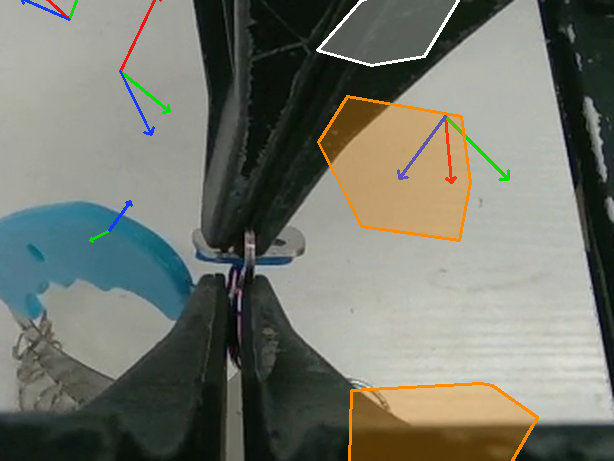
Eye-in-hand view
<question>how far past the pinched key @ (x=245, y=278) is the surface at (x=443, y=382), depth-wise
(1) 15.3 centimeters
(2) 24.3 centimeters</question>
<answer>(1) 15.3 centimeters</answer>
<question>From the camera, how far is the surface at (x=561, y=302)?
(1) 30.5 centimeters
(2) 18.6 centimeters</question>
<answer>(1) 30.5 centimeters</answer>
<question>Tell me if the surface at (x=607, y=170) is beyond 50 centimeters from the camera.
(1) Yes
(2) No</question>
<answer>(2) No</answer>
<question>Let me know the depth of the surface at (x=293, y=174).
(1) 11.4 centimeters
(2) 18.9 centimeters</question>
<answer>(1) 11.4 centimeters</answer>
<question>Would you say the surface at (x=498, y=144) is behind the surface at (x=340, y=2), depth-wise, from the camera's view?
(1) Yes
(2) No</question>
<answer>(1) Yes</answer>
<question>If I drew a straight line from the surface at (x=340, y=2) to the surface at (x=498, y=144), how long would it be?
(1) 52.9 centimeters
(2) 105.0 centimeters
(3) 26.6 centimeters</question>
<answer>(3) 26.6 centimeters</answer>
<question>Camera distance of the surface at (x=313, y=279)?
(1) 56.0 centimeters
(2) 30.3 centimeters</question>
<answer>(2) 30.3 centimeters</answer>
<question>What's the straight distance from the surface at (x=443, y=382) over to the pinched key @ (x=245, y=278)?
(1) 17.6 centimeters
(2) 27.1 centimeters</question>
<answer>(1) 17.6 centimeters</answer>
